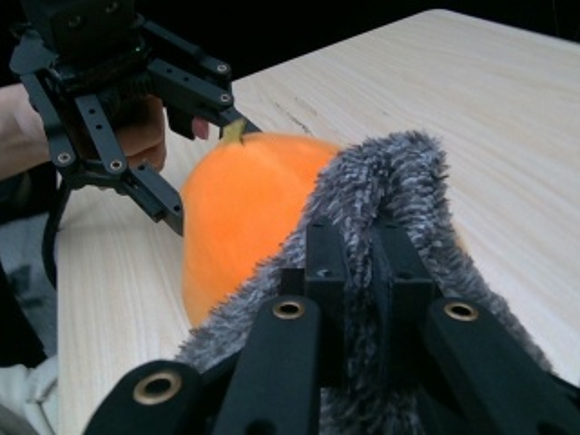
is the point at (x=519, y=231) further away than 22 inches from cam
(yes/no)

no

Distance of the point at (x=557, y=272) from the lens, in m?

0.238 meters

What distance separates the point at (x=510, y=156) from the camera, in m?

0.327 meters

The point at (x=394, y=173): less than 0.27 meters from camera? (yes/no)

yes

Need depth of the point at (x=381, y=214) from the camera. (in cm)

10.9 centimeters

